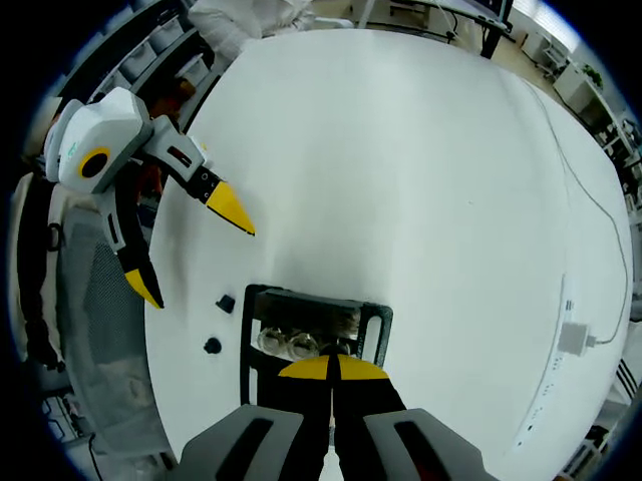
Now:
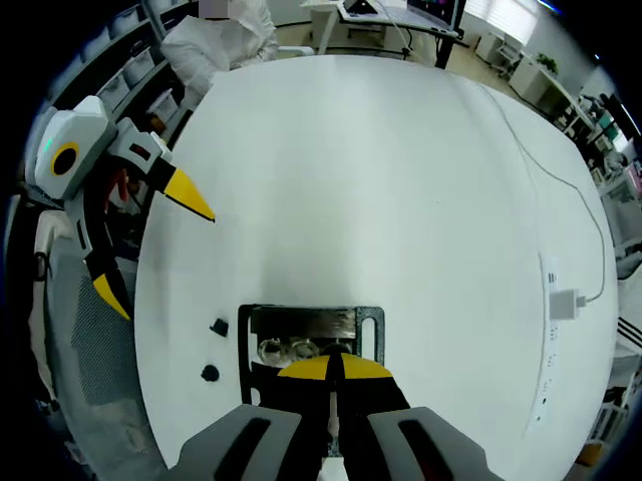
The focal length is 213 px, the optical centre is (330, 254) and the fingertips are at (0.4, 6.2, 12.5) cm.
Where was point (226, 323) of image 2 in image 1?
[233, 300]
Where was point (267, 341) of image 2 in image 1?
[268, 330]
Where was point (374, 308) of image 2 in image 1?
[384, 307]
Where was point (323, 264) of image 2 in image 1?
[338, 252]
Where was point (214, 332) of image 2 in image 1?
[219, 308]
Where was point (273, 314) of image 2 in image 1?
[275, 304]
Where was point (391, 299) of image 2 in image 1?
[403, 297]
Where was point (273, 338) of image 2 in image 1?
[274, 328]
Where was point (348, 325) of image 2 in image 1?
[351, 326]
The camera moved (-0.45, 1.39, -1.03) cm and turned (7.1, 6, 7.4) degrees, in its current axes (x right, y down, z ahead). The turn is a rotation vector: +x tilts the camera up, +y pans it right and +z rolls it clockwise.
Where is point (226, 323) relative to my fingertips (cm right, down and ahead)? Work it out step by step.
Match in image 1: (233, 300)
Lens distortion: too large to triangulate
Depth: about 18.1 cm
Right of the camera: about -10.0 cm
Down from the camera: about 6.6 cm
From the fingertips = (right, down, depth) - fingertips = (-10.0, 6.6, 18.1) - (0.4, 6.2, 12.5) = (-10.4, 0.4, 5.6) cm
Between the fingers? no
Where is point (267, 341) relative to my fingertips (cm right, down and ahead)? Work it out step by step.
Match in image 1: (268, 330)
Lens distortion: small
With the camera's turn undone = (268, 330) rotated by (-7.1, -6, -7.4) degrees = (252, 374)
Parallax in y = 374 - 341 = 33 px
Pixels from centre = 374 - 254 = 120 px
Depth = (focal length * move down - pixels from centre * move ahead) / parallax = (213 * 1.39 - 120 * (-1.03)) / 33 = (296.07 - (-123.6)) / 33 = 419.67 / 33 = 12.7 cm
Right of the camera: about -4.1 cm
Down from the camera: about 5.7 cm
From the fingertips = (right, down, depth) - fingertips = (-4.1, 5.7, 12.7) - (0.4, 6.2, 12.5) = (-4.5, -0.5, 0.2) cm
Between the fingers? maybe
